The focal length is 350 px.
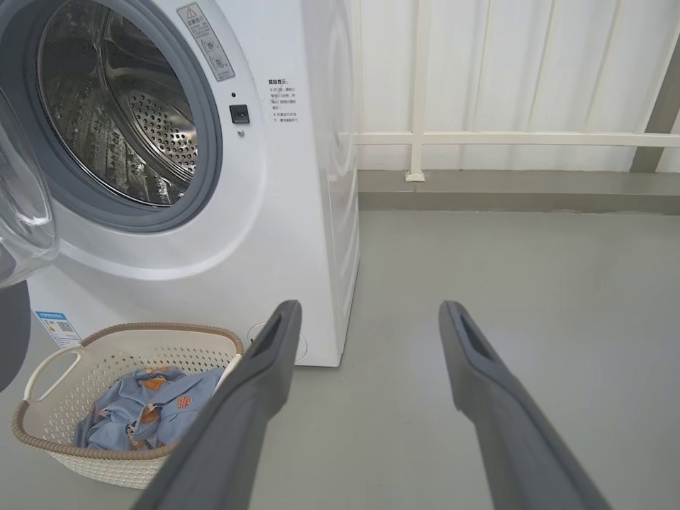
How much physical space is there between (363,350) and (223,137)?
0.468m

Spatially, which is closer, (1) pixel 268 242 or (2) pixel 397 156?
(1) pixel 268 242

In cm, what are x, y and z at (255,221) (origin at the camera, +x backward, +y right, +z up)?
(-49.5, -11.8, 4.7)

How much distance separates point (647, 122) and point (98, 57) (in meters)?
1.598

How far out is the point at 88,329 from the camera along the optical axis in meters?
0.674

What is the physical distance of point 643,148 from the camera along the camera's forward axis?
4.035 feet

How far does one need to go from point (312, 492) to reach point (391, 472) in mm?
113

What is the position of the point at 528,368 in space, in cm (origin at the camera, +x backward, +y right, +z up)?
(-63.3, 34.9, -21.2)

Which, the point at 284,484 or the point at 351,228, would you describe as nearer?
the point at 284,484

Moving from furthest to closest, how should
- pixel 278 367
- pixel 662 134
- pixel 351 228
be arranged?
pixel 662 134 > pixel 351 228 > pixel 278 367

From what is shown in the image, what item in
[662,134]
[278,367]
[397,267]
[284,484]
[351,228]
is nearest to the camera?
[278,367]

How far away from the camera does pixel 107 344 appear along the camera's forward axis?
1.985 feet

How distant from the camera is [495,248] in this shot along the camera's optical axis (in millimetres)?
1016

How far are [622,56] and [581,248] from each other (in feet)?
2.122

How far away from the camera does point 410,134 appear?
121.0 cm

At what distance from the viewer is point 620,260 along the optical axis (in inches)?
36.00

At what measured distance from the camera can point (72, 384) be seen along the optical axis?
0.554 metres

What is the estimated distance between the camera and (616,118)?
1136 mm

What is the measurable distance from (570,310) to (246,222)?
0.719m

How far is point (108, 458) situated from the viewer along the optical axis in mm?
406

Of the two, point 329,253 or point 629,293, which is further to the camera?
point 629,293

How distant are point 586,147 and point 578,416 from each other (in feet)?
3.718

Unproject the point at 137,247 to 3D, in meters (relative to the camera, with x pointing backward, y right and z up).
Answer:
(-0.573, -0.323, 0.012)
